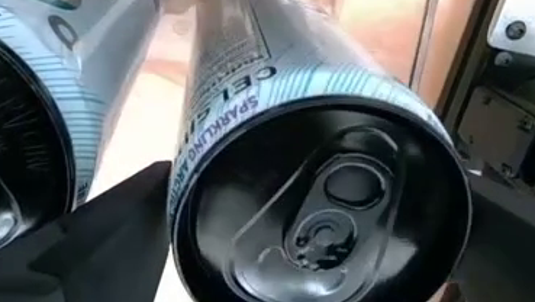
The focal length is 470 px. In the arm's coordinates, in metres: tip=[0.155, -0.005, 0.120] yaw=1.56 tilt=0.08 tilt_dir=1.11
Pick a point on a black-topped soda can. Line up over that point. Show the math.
Black-topped soda can: at (321, 198)
Where the gripper would land: (306, 173)
Gap right in the picture ≈ -0.002 m
Gap up in the picture ≈ 0.012 m (as if seen from straight overhead; perspective puts the point's pixel below the landing spot)
Picture right, in the arm's axes = (cos(yaw), sin(yaw)) = (cos(1.56), sin(1.56)) = (0.011, 1.000)
Picture up, in the arm's axes = (-sin(yaw), cos(yaw)) = (-1.000, 0.011)
Move = gap right · picture right + gap up · picture up = -0.002 · (0.011, 1.000) + 0.012 · (-1.000, 0.011) = (-0.012, -0.002) m
Goal = tip + move = (0.155, -0.005) + (-0.012, -0.002) = (0.143, -0.007) m
Distance to move = √((-0.012)² + (-0.002)²) = 0.012 m
Lined up before moving (within 0.02 m)? 0.012 < 0.02, so yes
